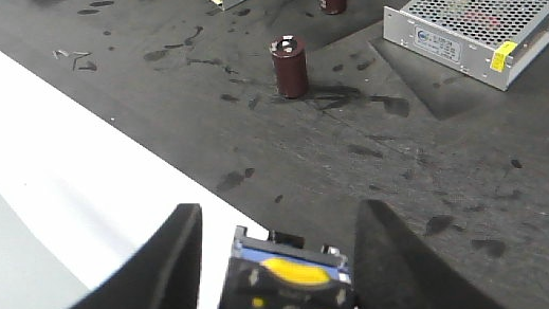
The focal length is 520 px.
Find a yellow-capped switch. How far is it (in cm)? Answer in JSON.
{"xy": [293, 272], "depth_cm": 10.8}
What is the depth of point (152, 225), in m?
0.370
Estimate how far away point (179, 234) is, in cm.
9.8
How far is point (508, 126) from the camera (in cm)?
42.1
